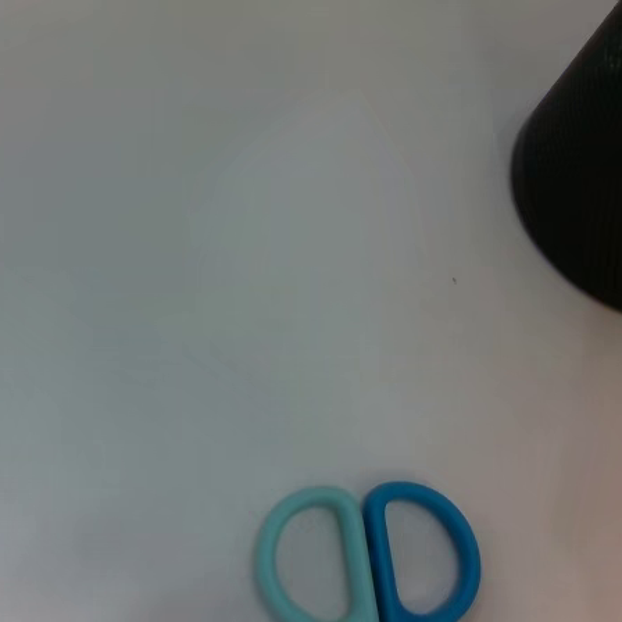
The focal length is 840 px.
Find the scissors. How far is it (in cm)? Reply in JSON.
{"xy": [378, 621], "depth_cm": 19.0}
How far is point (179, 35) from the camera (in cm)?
25.2
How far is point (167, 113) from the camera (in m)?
0.242
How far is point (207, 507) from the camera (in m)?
0.199
